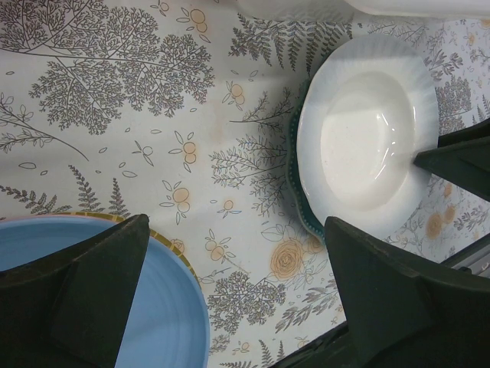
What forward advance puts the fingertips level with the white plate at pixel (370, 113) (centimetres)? About 16.3 cm.
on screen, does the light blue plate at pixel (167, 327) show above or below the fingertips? Below.
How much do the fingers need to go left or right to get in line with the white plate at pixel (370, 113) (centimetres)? Right by 12.9 cm.
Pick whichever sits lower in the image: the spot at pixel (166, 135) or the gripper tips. The gripper tips.
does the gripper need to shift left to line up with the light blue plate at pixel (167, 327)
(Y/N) Y.
